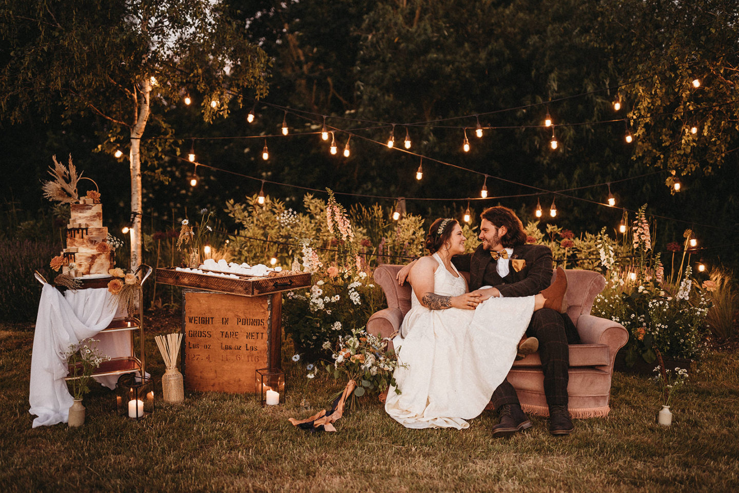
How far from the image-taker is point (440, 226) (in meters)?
4.04

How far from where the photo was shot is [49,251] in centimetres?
697

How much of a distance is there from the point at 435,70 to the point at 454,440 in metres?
7.99

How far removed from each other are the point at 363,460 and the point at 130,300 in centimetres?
204

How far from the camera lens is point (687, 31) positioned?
612 cm

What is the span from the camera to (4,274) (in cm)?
657

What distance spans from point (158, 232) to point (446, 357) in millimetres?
5109

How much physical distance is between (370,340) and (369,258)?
8.53ft

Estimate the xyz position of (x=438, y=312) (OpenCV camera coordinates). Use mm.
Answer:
(460, 439, 3777)

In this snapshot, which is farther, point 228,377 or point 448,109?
point 448,109

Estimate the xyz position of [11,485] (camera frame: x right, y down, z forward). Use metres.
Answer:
(-1.70, 1.14, 2.69)

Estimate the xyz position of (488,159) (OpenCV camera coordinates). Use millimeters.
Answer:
(2271, -1646, 10789)

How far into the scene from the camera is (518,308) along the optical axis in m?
3.63

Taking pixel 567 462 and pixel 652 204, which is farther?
pixel 652 204

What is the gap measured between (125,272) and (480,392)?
8.35 feet

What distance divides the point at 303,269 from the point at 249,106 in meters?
8.79

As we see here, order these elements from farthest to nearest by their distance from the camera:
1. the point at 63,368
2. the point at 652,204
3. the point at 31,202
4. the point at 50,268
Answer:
1. the point at 31,202
2. the point at 652,204
3. the point at 50,268
4. the point at 63,368

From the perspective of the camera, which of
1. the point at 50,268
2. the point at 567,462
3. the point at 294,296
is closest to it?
the point at 567,462

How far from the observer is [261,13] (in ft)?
44.5

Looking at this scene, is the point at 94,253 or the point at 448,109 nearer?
the point at 94,253

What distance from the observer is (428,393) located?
3.60 meters

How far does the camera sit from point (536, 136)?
963 centimetres

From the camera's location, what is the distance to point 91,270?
154 inches
